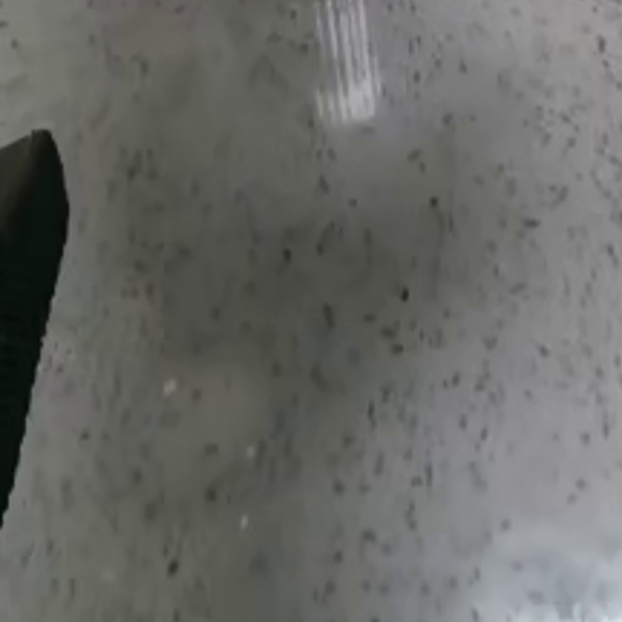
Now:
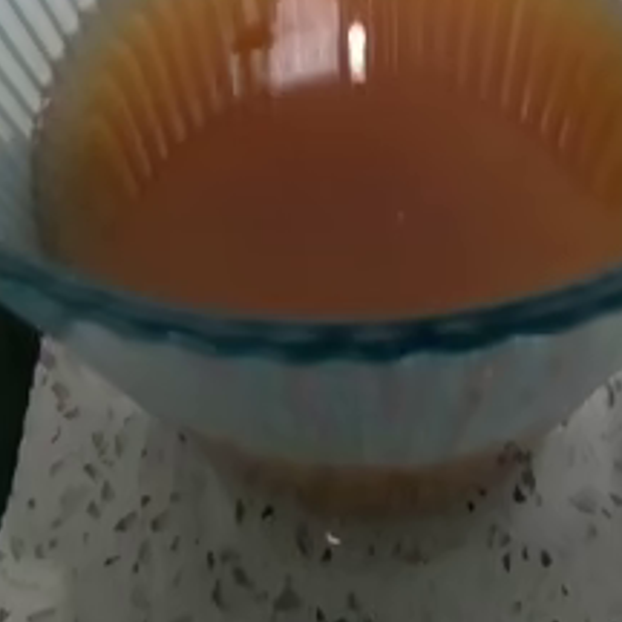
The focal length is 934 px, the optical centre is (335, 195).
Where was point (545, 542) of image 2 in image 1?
out of view
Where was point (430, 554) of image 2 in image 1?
[348, 9]
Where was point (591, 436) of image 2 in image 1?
out of view
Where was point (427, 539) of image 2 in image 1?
[347, 2]
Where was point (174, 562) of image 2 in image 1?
[208, 25]
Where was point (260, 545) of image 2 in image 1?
[255, 13]
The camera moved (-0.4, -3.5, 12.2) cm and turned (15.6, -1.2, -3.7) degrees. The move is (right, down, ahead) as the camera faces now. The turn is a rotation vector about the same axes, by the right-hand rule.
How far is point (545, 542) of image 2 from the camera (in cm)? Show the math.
In image 1: out of view, so can't triangulate
Depth ≈ 14.3 cm
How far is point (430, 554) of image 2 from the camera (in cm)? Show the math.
In image 1: (348, 9)
Lens distortion: small
Corrected for the turn = (348, 9) rotated by (-15.6, 1.2, 3.7) degrees = (371, 267)
Disparity in y = 267 - 554 = -287 px
Pixels from centre = 267 - 195 = 72 px
Depth = (focal length · move down - pixels from centre · move ahead) / disparity = (934 · (-3.5) - 72 · 12.2) / (-287) = (-3269 - 878.4) / (-287) = -4147.4 / (-287) = 14.5 cm
